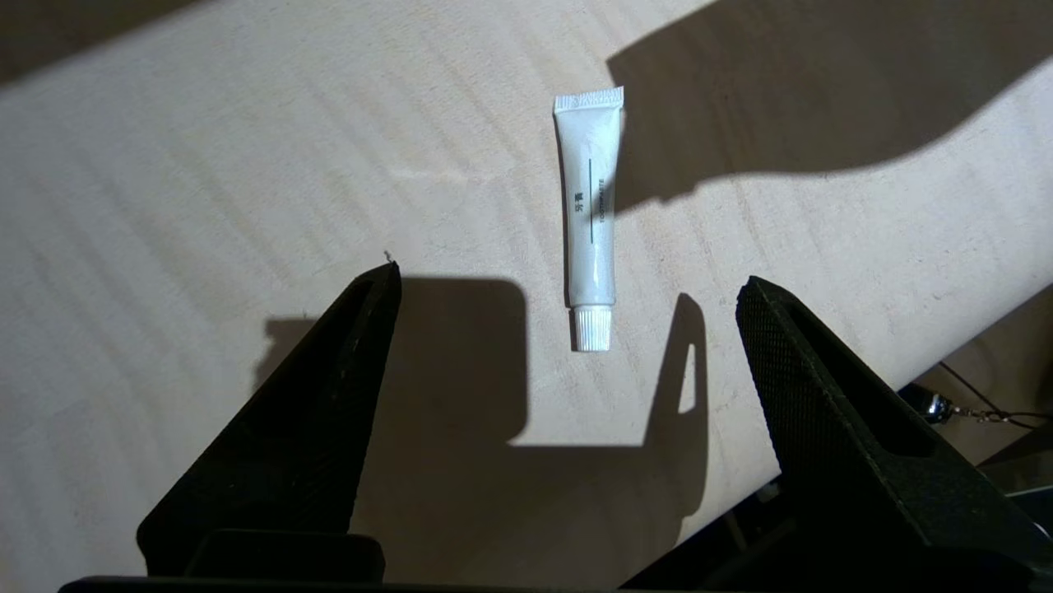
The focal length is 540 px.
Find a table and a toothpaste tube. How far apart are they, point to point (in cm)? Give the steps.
Table: at (206, 164), depth ≈ 13.1 cm
Toothpaste tube: at (590, 221), depth ≈ 14.6 cm
Gap across the image ≈ 9.7 cm
Depth gap = 14.6 - 13.1 = 1.5 cm
Total distance = sqrt(gap across the image^2 + depth gap^2) = sqrt(9.7^2 + 1.5^2) = 9.8 cm
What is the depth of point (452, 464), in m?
0.14
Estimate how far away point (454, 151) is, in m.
0.14
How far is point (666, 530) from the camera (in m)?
0.15
